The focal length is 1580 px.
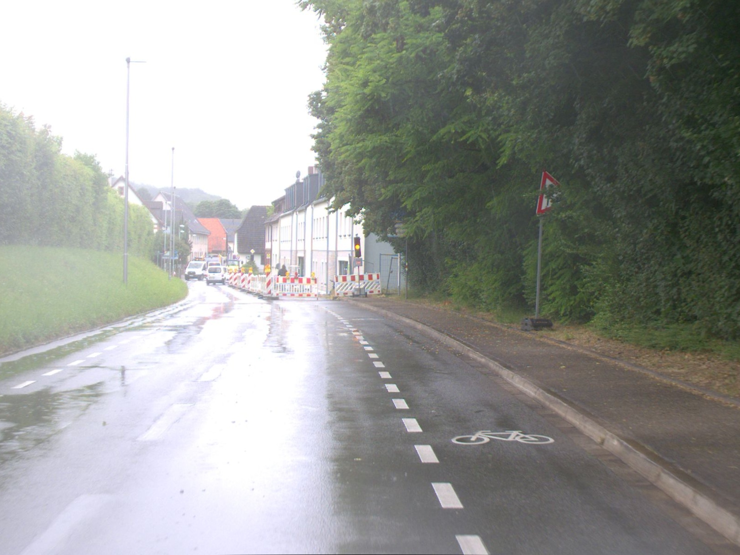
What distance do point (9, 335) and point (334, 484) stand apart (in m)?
14.4

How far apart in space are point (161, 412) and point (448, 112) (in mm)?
17633

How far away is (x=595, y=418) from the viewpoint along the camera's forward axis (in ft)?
44.4

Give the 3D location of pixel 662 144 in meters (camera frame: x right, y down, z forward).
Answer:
(3.47, -1.56, 18.85)

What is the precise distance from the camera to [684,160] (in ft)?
60.9

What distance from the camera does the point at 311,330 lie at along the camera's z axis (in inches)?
2911

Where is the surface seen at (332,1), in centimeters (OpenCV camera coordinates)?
(-76, -557, 3209)

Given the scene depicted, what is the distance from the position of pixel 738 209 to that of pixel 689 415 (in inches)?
213

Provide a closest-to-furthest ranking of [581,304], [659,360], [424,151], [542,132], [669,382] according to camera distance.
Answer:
[669,382] → [659,360] → [542,132] → [581,304] → [424,151]

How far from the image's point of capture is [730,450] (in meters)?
11.4

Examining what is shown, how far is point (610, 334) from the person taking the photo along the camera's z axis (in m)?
25.3

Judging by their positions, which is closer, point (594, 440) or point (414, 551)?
point (414, 551)

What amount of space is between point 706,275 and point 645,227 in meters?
1.10

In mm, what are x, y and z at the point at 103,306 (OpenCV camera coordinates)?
(-6061, 651, 35999)

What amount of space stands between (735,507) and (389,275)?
63977 mm

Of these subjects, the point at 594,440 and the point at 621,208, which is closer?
the point at 594,440

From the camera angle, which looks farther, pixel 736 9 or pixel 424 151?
pixel 424 151

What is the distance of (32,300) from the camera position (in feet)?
103

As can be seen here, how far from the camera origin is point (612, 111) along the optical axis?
22.0 m

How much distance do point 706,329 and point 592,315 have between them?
994 centimetres

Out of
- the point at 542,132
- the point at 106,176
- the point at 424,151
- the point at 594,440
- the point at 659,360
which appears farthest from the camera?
the point at 106,176

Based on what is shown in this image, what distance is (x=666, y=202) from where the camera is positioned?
2193 centimetres

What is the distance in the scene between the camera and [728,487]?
31.4 ft
